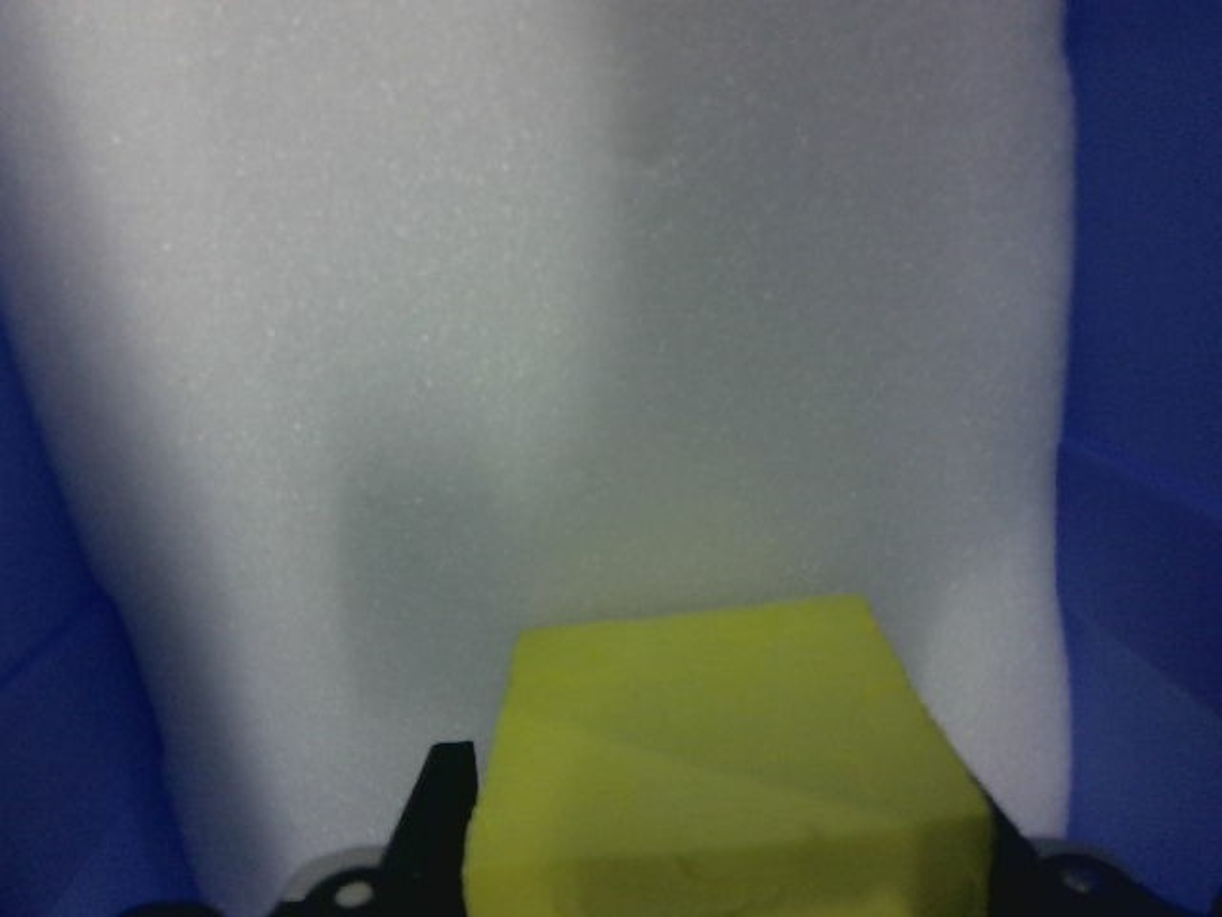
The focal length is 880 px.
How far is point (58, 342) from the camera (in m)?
0.144
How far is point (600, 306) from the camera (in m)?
0.148
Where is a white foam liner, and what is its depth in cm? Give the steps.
Pixel: (575, 325)
Opposite edges: (56, 456), (1053, 456)
Size in the image = 1053 - 56 = 997 px
Actual size: about 17.4 cm
Distance from the camera = focal length * actual size / size in the image = 880 * 17.4 / 997 = 15.4 cm
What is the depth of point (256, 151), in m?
0.137
